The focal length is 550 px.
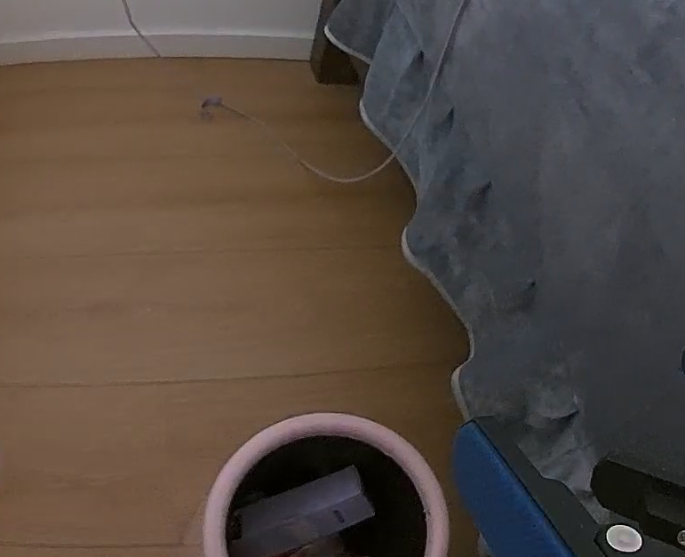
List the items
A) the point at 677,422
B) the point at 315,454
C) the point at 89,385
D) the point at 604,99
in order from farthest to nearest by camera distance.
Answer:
the point at 89,385 > the point at 315,454 > the point at 604,99 > the point at 677,422

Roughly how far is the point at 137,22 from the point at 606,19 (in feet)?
2.56

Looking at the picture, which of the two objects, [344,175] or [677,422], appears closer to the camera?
[677,422]

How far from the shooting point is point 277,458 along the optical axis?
398 millimetres

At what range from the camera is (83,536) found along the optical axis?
17.72 inches

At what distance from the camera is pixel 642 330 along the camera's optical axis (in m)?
0.31

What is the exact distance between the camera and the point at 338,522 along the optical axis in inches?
16.64

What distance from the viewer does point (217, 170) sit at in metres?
0.76

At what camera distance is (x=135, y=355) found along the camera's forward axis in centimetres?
57.3

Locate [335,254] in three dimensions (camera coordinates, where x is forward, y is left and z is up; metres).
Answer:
(0.722, 0.009, 0.031)

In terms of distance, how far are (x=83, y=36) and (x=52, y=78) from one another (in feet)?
0.31

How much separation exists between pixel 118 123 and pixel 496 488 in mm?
819

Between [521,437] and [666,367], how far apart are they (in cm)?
17.3

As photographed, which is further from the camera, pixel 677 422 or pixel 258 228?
pixel 258 228

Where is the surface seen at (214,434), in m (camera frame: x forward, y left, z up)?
(0.548, 0.129, -0.165)

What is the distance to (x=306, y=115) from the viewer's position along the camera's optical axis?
872mm

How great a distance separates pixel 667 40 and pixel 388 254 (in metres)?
0.50

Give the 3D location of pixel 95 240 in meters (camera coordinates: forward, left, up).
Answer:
(0.642, 0.310, 0.048)

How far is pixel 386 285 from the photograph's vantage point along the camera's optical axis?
712 mm

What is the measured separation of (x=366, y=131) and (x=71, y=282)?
0.53 meters

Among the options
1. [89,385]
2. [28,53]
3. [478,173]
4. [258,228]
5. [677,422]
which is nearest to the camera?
[677,422]

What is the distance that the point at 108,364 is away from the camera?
55.7cm

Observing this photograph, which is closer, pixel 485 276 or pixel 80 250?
pixel 485 276
